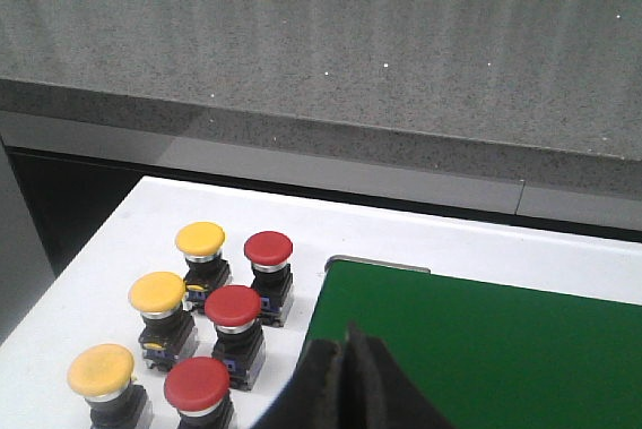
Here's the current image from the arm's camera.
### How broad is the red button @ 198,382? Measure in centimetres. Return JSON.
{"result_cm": 3.8}

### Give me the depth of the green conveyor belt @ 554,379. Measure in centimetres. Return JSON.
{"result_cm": 35.1}

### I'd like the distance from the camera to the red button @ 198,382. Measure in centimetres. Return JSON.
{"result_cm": 33.8}

